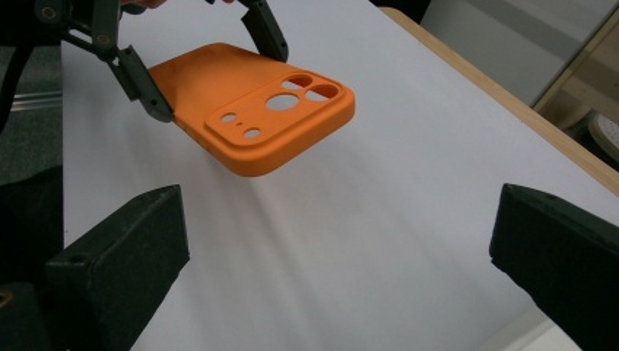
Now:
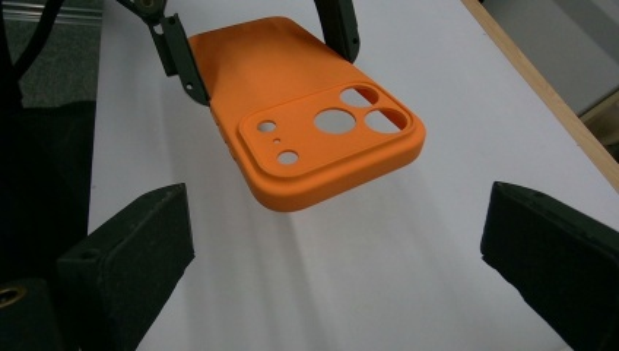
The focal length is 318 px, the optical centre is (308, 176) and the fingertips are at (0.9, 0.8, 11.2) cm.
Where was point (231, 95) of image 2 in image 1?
[192, 104]
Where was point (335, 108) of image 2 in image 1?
[280, 94]
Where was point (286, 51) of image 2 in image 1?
[230, 66]
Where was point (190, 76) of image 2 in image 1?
[152, 94]
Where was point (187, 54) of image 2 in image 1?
[146, 76]
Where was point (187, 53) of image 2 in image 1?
[146, 75]
